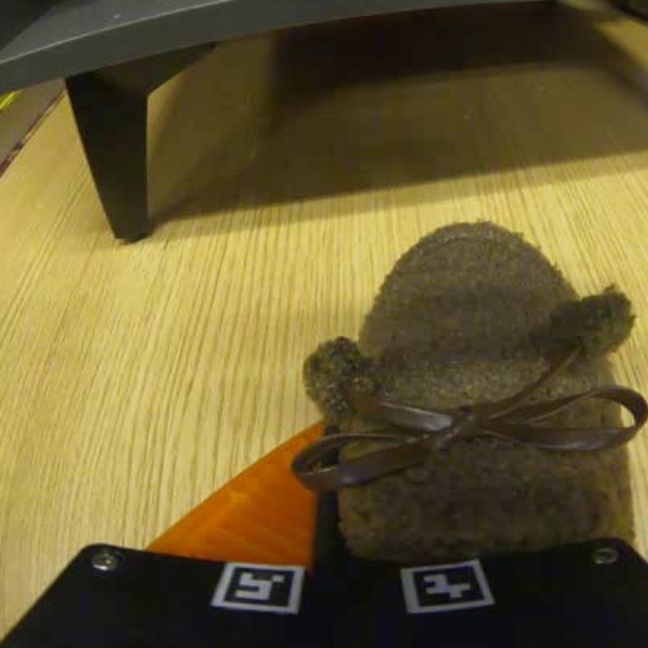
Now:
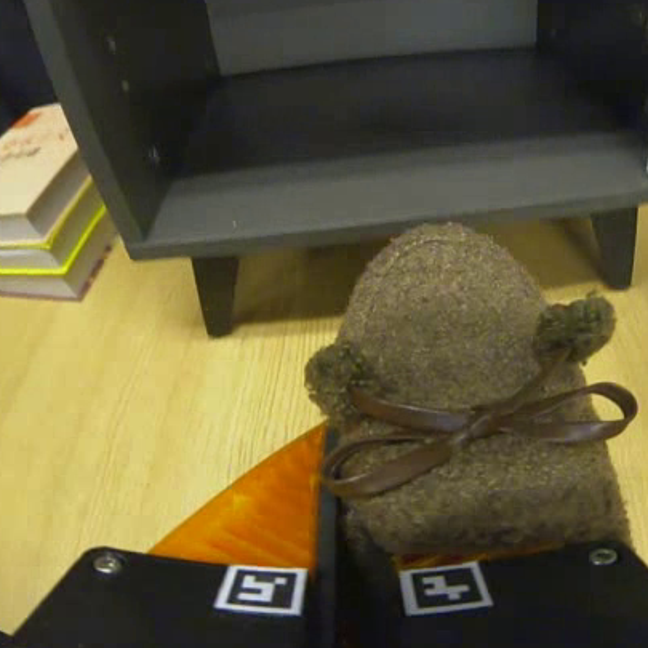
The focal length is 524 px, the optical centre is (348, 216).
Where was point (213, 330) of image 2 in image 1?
[124, 234]
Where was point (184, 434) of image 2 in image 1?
[69, 393]
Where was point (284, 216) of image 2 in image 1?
[200, 0]
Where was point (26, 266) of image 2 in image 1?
out of view
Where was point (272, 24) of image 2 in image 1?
out of view
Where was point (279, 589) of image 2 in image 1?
on the gripper
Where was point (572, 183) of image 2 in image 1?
out of view
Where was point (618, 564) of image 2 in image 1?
on the gripper
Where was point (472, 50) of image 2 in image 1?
out of view
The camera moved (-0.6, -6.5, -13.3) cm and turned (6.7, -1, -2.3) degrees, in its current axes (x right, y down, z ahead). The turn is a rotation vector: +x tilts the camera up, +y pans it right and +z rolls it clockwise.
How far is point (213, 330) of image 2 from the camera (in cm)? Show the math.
Same point in image 1: (124, 234)
Lens distortion: too large to triangulate
Depth: about 36.9 cm
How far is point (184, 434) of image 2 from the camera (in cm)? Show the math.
Same point in image 1: (69, 393)
Lens distortion: too large to triangulate
Depth: about 30.4 cm
